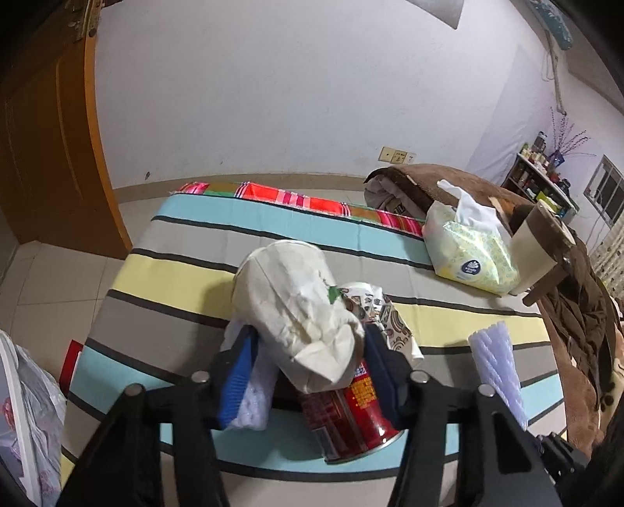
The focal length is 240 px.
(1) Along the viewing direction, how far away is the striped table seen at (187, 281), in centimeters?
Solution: It's 18.4cm away.
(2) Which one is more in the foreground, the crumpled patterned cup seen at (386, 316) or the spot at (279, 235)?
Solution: The crumpled patterned cup seen at (386, 316), by the look of it.
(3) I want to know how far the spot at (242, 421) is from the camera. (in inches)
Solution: Depth: 4.2in.
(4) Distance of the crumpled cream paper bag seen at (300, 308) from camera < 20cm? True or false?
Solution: true
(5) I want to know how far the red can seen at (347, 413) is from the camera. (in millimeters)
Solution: Somewhere near 105mm.
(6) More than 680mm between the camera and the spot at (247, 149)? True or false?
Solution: true
